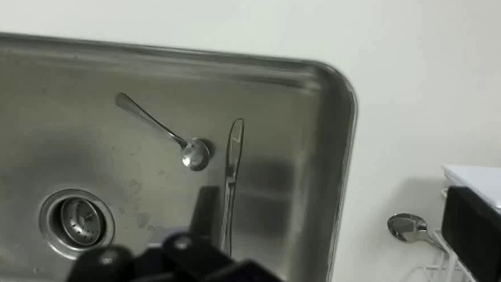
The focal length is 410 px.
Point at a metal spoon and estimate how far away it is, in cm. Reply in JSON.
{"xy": [193, 148], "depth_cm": 58.5}
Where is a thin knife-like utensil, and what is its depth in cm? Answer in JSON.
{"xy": [238, 125], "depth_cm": 57.2}
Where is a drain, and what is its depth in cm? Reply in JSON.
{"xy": [75, 216], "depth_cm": 63.3}
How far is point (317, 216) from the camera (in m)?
0.56
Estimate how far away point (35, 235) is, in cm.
64.3
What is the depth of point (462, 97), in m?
0.41
